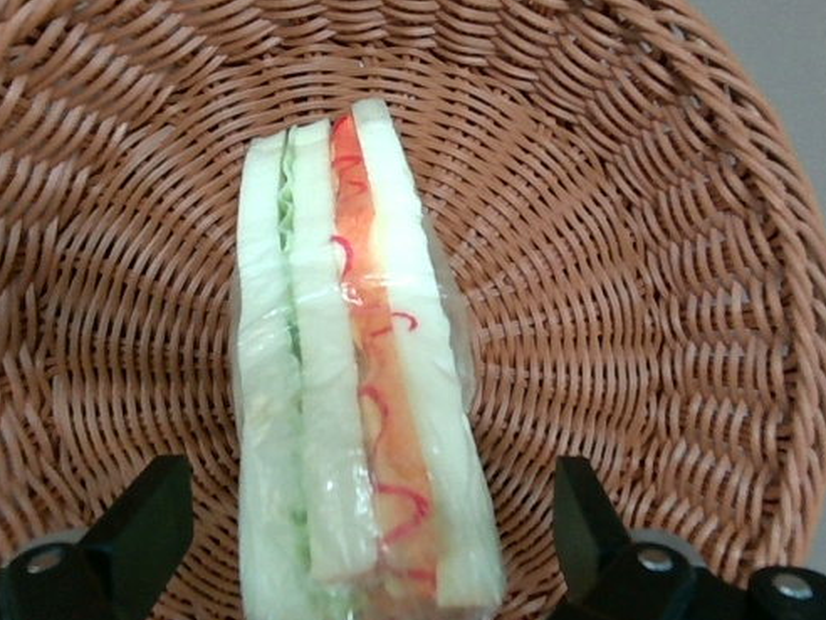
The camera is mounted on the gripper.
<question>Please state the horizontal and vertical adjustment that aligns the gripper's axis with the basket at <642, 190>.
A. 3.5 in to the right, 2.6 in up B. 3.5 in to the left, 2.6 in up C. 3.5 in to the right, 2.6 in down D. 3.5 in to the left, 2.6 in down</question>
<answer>A. 3.5 in to the right, 2.6 in up</answer>
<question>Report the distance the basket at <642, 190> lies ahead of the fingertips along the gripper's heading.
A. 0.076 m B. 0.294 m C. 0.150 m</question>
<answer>A. 0.076 m</answer>
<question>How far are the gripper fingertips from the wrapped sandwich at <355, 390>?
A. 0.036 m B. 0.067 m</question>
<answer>A. 0.036 m</answer>
